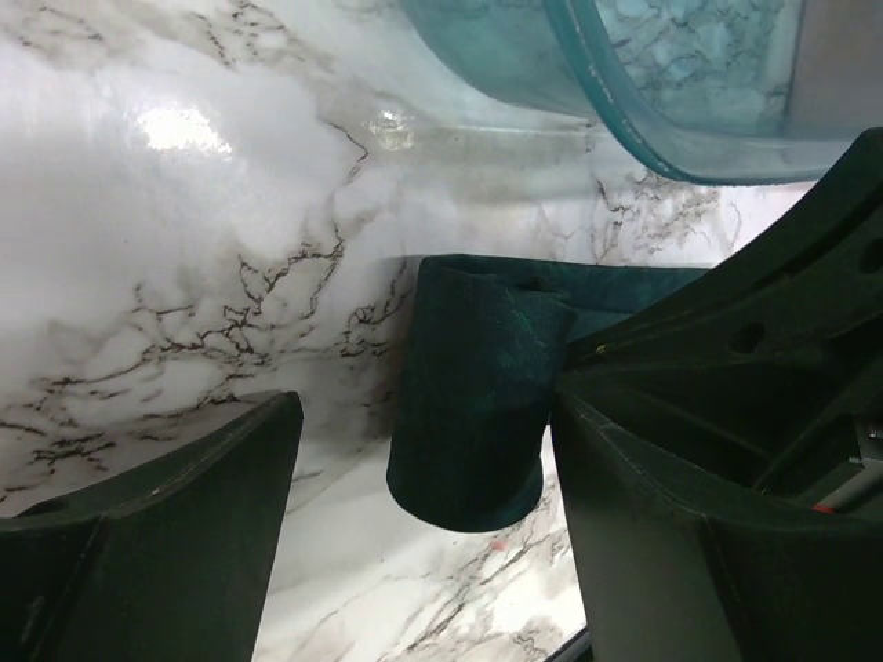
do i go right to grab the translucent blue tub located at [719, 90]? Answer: Yes
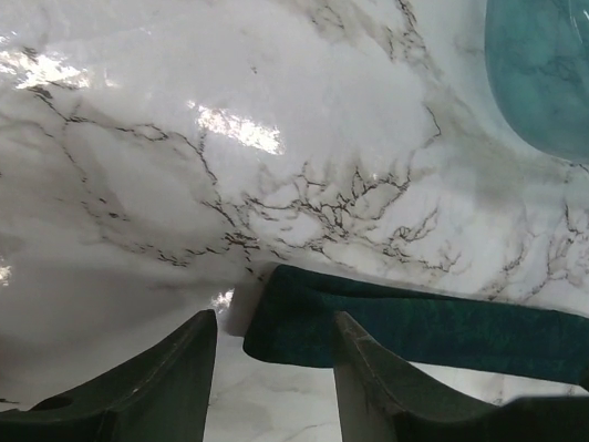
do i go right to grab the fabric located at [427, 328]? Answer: Yes
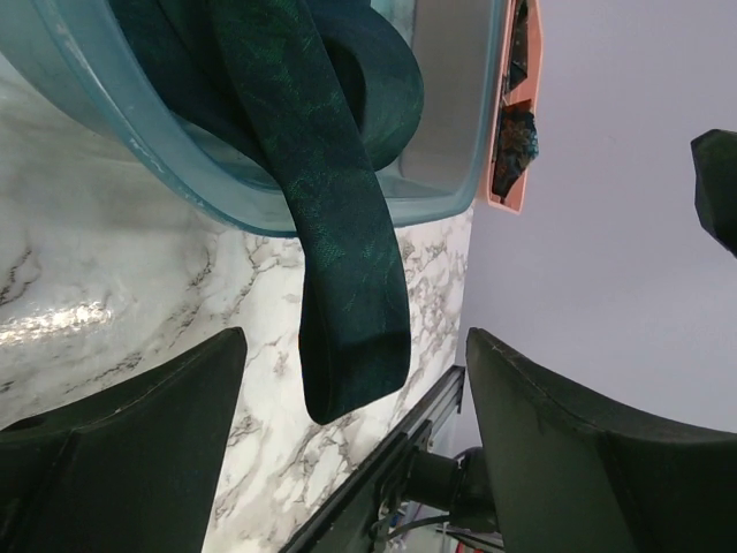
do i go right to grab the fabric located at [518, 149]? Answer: Yes
